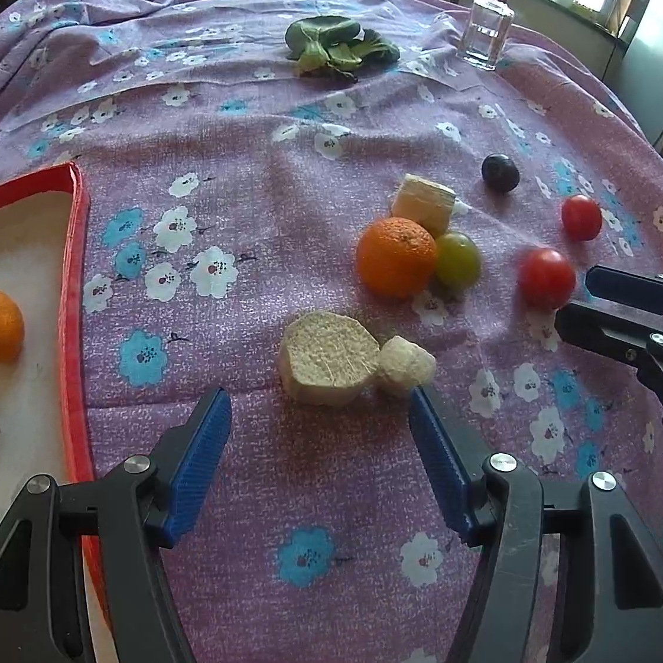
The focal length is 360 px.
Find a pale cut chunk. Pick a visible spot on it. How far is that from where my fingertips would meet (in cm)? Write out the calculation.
Where the fingertips would meet: at (321, 394), depth ~ 13.1 cm
Pale cut chunk: at (327, 360), depth ~ 12.1 cm
Ahead = object depth - fingertip depth = 12.1 - 13.1 = -1.0 cm
Right of the fingertips ~ 0.2 cm
Down from the fingertips ~ -1.4 cm
Distance = sqrt(ahead**2 + right**2 + down**2) = sqrt((-1.0)**2 + 0.2**2 + (-1.4)**2) = 1.7 cm
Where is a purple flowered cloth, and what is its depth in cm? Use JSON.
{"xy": [238, 178], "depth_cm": 19.7}
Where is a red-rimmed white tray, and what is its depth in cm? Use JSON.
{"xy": [18, 237], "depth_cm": 15.7}
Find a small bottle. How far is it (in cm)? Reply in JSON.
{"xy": [491, 16], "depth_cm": 29.8}
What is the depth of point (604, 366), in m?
0.158
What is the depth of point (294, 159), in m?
0.199
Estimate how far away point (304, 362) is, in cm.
12.0
